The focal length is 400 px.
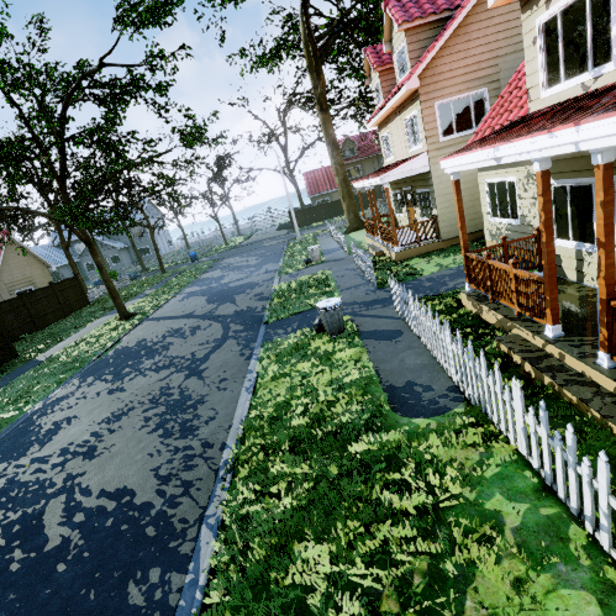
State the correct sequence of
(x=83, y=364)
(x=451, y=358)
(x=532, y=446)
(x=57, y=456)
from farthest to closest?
(x=83, y=364) > (x=57, y=456) > (x=451, y=358) > (x=532, y=446)

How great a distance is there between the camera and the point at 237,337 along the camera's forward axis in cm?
1301

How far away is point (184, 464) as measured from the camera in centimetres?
671

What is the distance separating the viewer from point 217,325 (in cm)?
1521

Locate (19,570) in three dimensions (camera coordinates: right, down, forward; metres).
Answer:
(-3.95, 3.61, 5.27)

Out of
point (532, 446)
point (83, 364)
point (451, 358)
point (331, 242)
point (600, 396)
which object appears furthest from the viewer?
point (331, 242)

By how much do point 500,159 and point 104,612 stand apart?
821 centimetres

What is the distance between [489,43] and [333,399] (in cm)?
1470

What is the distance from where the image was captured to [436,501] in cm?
452

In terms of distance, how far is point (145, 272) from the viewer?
49.1m

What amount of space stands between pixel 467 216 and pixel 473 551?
14727 millimetres

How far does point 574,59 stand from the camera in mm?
7162

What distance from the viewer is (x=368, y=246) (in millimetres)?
21144

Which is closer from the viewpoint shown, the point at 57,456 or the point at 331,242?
the point at 57,456

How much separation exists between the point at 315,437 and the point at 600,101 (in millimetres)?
5952

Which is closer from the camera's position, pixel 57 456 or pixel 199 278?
pixel 57 456

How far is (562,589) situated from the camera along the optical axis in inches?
125

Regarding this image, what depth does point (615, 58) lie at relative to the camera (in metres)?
6.25

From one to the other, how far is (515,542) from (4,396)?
1517 cm

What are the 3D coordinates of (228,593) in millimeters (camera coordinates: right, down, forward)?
(-838, 3036, 4065)

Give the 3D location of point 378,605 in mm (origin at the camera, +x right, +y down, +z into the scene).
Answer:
(642, 2710, 3467)

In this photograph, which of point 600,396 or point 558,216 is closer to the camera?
point 600,396

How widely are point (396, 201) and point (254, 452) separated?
19.3 metres
